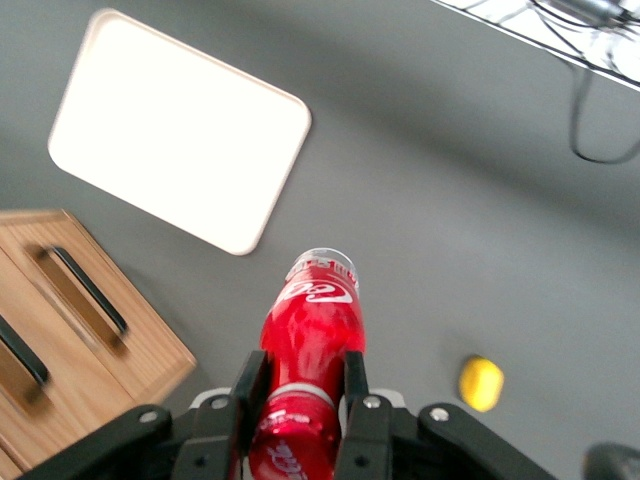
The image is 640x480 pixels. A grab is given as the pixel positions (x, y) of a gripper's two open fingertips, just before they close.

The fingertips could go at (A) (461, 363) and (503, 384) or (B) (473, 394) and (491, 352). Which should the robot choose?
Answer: A

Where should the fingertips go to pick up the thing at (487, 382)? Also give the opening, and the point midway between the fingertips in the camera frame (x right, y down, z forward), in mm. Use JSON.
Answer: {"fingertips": [[457, 373], [501, 387]], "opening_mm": 73, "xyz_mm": [246, 222, 608]}

